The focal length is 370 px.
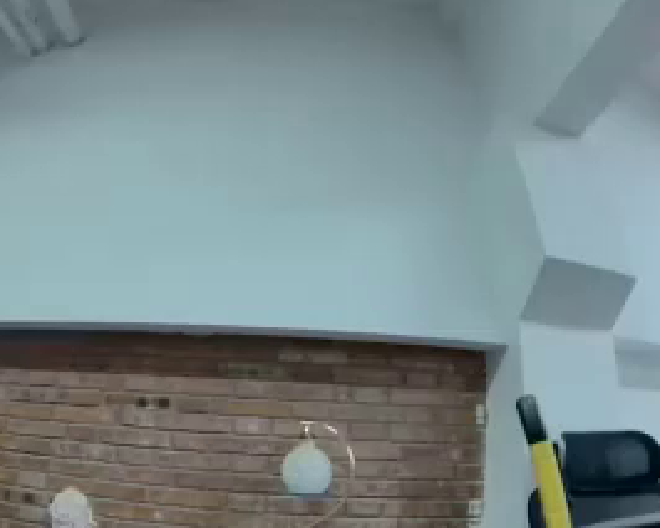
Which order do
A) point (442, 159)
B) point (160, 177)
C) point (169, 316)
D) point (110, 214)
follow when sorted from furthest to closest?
1. point (442, 159)
2. point (160, 177)
3. point (110, 214)
4. point (169, 316)

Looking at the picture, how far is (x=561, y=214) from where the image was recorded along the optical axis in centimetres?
114.7

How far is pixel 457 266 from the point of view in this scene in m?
1.251

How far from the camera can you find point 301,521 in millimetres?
928

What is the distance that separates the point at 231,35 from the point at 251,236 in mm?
1018

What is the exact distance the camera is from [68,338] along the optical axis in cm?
102.2

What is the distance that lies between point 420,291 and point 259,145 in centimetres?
71.5

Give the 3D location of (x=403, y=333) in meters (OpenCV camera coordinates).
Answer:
(0.217, 0.195, 1.112)

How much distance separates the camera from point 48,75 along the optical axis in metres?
1.364

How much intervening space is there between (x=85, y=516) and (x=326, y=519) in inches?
27.94

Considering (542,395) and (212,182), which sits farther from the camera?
(212,182)

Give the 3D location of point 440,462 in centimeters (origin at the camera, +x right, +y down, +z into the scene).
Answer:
(38.1, 60.2, 109.7)

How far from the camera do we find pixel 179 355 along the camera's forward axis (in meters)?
1.076

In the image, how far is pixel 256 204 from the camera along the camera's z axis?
1203 millimetres

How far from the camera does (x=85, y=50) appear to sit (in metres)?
1.453

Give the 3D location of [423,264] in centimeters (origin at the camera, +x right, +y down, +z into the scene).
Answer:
(29.0, -0.5, 122.6)

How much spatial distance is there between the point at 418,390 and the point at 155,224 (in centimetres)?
99.0

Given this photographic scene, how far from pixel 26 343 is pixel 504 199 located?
1.680 metres

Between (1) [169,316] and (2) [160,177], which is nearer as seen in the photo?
(1) [169,316]

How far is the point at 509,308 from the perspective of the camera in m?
1.199

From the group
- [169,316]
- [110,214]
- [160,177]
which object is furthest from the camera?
[160,177]

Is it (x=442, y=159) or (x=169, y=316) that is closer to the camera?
(x=169, y=316)

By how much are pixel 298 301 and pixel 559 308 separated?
808 millimetres
